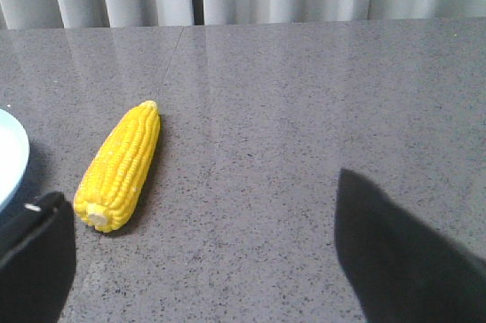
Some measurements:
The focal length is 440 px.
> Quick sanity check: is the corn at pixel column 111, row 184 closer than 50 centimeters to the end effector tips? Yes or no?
Yes
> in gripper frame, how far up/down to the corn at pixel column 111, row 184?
Down 12.0 centimeters
